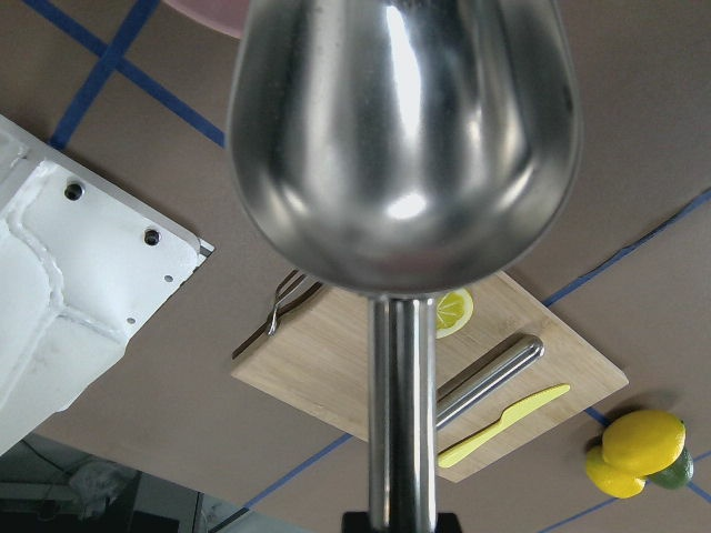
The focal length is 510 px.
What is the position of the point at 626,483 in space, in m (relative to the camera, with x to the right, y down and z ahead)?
(0.312, 0.254, 0.593)

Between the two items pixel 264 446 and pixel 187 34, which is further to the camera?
pixel 264 446

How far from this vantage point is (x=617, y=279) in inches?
18.27

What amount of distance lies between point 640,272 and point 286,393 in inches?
13.64

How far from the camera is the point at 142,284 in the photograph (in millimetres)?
411

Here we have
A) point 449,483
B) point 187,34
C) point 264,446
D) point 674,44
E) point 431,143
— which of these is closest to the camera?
point 431,143

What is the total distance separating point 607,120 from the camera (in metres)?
0.37

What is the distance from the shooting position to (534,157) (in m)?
0.11

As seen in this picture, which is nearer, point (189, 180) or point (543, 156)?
point (543, 156)

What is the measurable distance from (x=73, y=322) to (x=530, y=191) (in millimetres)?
416

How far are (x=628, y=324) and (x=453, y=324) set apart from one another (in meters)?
0.20

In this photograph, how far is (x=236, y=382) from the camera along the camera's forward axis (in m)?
0.51

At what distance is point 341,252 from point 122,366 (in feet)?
1.46

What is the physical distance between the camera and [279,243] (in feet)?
0.40

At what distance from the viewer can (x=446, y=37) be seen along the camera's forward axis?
9.6 centimetres

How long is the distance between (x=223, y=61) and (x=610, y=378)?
0.47 m

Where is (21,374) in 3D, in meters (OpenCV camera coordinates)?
(-0.239, 0.079, 0.365)

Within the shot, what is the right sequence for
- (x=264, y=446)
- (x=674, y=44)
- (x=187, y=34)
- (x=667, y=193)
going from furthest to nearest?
(x=264, y=446)
(x=667, y=193)
(x=674, y=44)
(x=187, y=34)

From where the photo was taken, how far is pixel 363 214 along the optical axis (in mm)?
106

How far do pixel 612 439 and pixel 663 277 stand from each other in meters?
0.21

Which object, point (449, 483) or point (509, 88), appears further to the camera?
point (449, 483)

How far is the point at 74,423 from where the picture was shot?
0.53m

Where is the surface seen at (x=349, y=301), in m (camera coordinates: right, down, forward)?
(-0.006, 0.031, 0.432)
